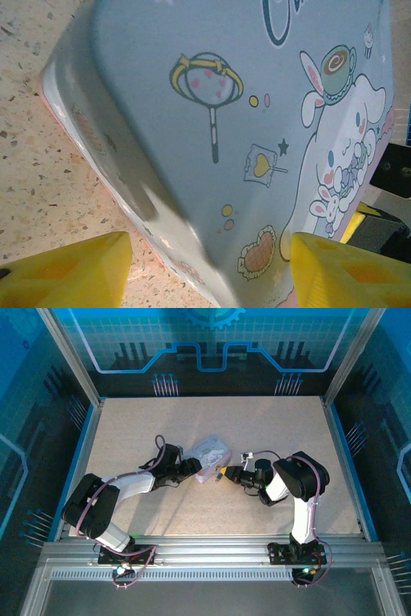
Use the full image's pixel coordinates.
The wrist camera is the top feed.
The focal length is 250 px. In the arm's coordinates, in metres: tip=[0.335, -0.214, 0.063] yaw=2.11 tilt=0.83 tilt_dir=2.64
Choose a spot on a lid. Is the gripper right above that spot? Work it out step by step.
Lid: pixel (224, 128)
Where the gripper would land: (208, 245)
Offset right in the picture: about -0.015 m (measured parallel to the ground, though from here the point appears right of the landing spot)
Offset up in the picture: about 0.043 m
Picture right, in the arm's axes = (cos(yaw), sin(yaw)) = (cos(2.11), sin(2.11)) = (-0.513, 0.858)
Picture up, in the arm's axes = (-sin(yaw), cos(yaw)) = (-0.858, -0.513)
Move = offset right * picture right + offset up * picture up = -0.015 * (-0.513, 0.858) + 0.043 * (-0.858, -0.513) = (-0.029, -0.035) m
Target = tip + move = (0.335, -0.214) + (-0.029, -0.035) = (0.306, -0.249) m
Distance to move = sqrt((-0.029)^2 + (-0.035)^2) = 0.045 m
Lined up (within 0.02 m)? 0.045 >= 0.02, so no
